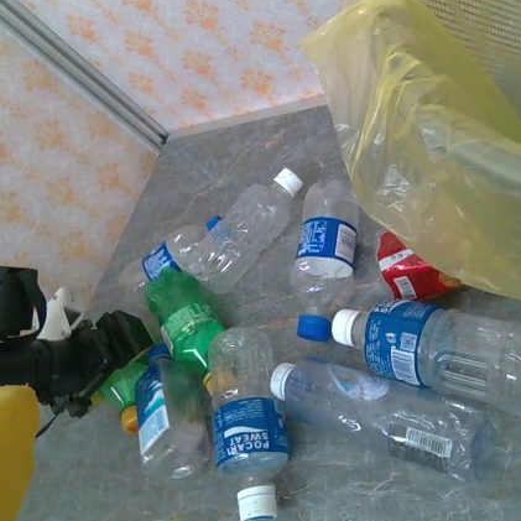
the blue-capped bottle near (322, 281) from gripper fingertips: 35.9 centimeters
